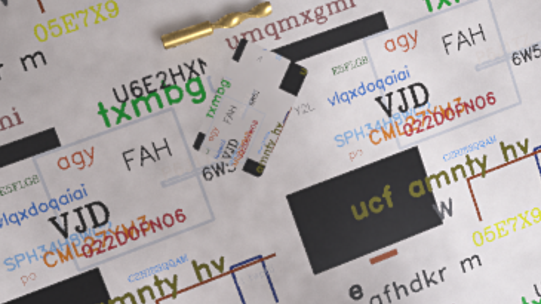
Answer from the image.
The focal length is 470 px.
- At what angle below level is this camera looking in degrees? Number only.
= 81
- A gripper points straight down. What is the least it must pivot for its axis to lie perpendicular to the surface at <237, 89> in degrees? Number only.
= 0
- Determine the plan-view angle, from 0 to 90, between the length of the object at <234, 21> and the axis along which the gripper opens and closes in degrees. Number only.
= 19
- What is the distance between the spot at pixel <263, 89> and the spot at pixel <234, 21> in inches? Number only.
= 2.0
